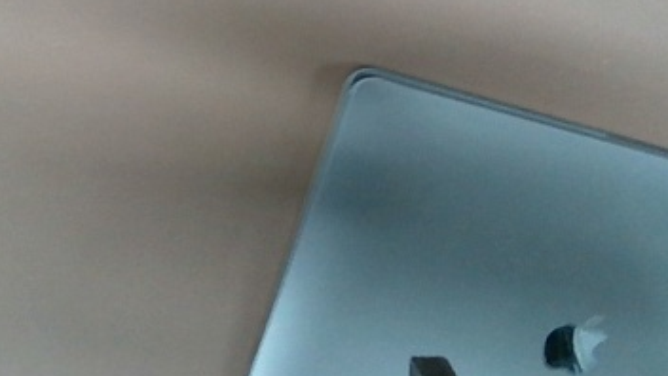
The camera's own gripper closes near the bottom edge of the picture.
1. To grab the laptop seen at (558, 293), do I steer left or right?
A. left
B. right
B
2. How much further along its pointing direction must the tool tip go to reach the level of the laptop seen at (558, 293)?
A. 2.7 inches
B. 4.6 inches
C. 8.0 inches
C
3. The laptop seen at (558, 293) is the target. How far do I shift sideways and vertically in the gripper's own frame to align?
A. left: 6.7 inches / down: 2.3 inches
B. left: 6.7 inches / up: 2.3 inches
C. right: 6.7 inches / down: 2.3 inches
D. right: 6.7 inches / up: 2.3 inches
C
